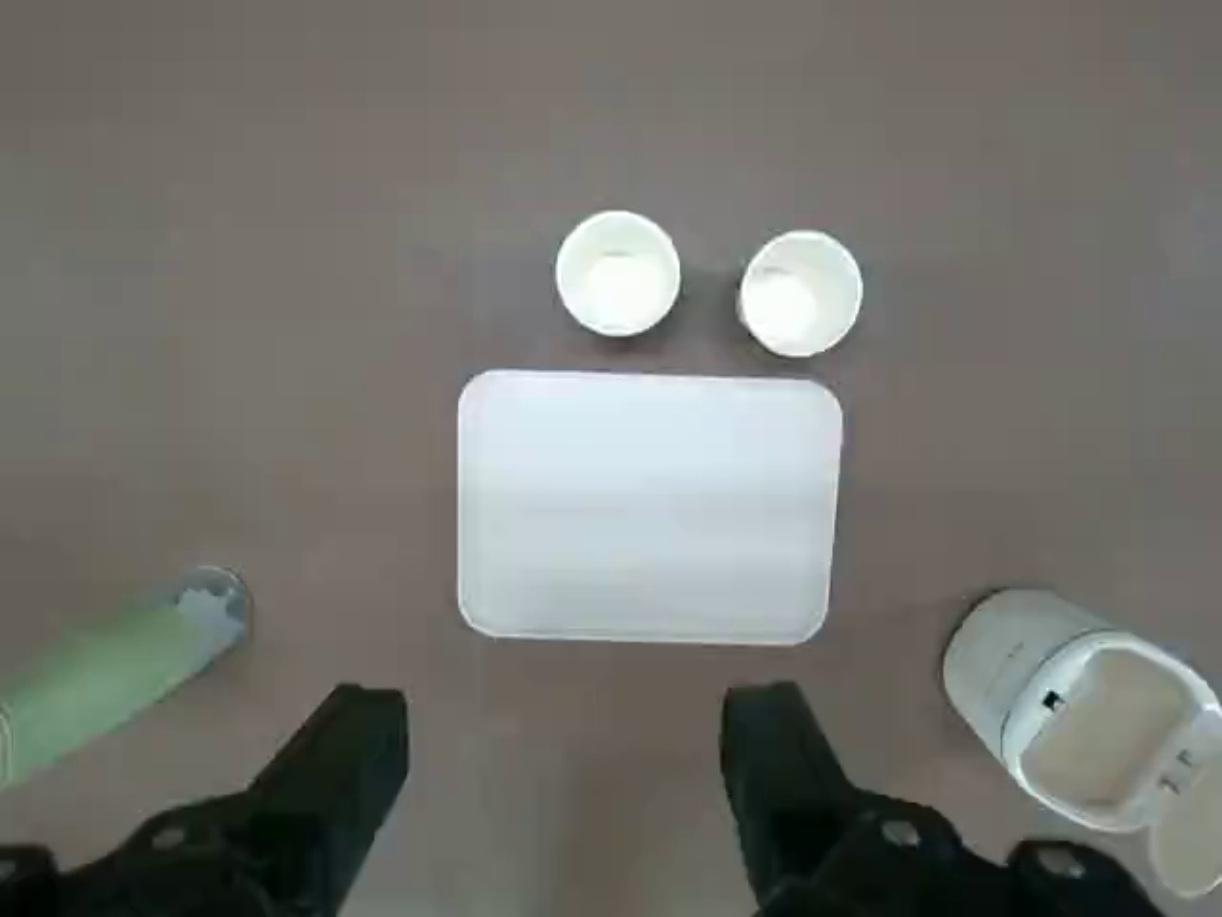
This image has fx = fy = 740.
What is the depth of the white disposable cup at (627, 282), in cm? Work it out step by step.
True size ~ 8.5 cm
Edge pixels: (574, 229), (662, 317)
Apparent size = sqrt((662 - 574)**2 + (317 - 229)**2) = 124 px
Distance = focal length * true size / apparent size = 740 * 8.5 / 124 = 50.7 cm
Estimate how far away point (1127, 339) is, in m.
0.59
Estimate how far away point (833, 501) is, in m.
0.60
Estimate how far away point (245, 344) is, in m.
0.59
